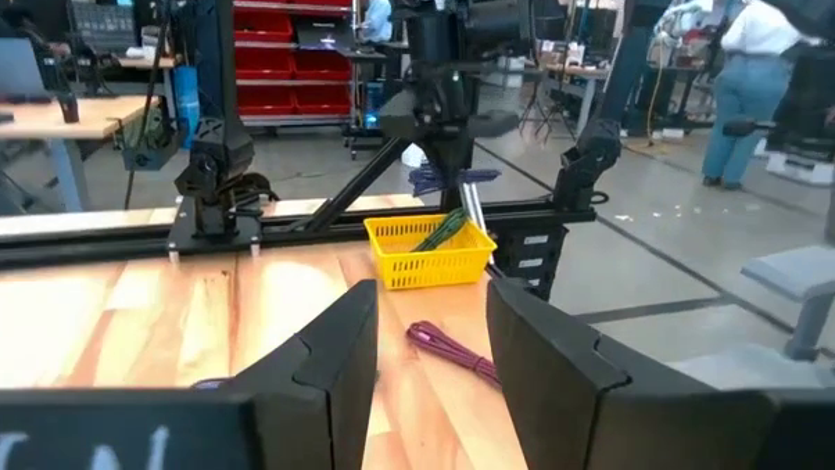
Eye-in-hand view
The straight-line distance between the gripper tips and the yellow basket at (425, 259) is 44.9 centimetres.
